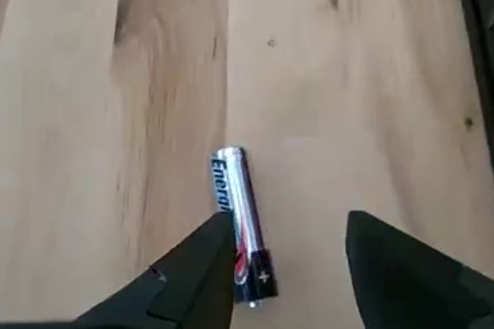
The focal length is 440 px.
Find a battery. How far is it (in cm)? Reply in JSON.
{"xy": [253, 278], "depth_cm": 13.6}
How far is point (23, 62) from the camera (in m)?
0.16
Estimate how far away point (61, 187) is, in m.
0.15
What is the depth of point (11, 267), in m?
0.14
